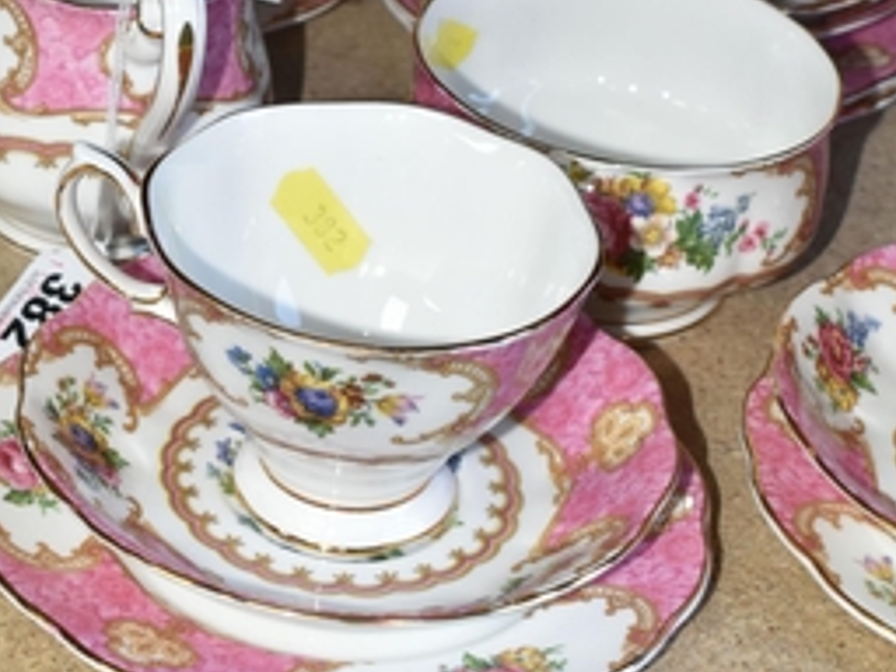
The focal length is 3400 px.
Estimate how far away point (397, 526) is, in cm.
73.8
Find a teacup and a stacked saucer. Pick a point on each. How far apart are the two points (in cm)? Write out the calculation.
Teacup: pixel (348, 299), depth ≈ 77.3 cm
Stacked saucer: pixel (302, 617), depth ≈ 69.5 cm
Offset across the image ≈ 5.7 cm
Depth offset = 77.3 - 69.5 = 7.8 cm
Straight-line distance = √(offset across the image² + depth offset²) = √(5.7² + 7.8²) = 9.7 cm
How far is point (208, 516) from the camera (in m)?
0.737
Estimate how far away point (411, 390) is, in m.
0.693
